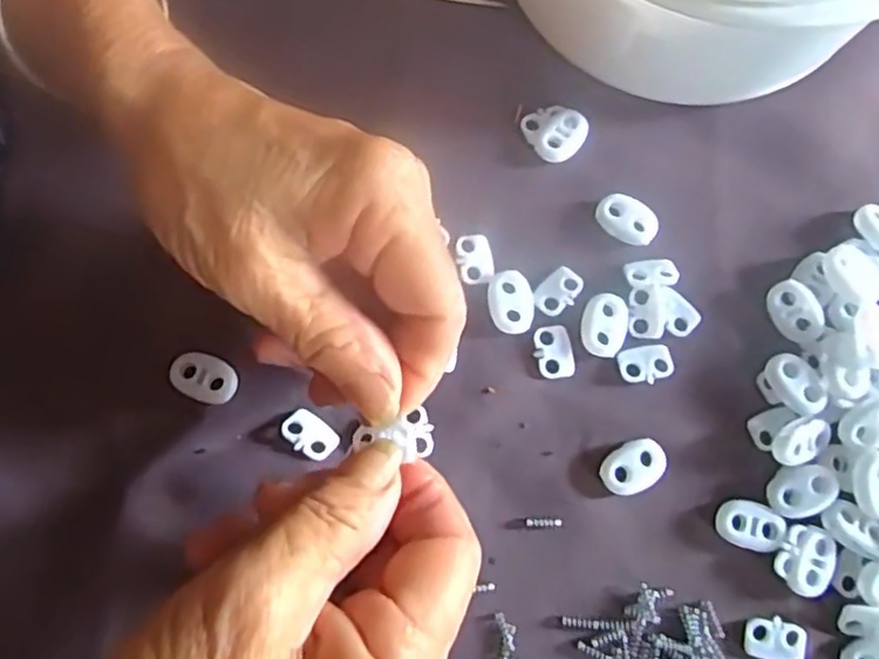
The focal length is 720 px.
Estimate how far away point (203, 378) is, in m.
0.241
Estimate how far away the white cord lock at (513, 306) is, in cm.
25.3
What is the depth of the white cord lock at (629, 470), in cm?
24.2
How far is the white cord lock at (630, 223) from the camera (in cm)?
26.1
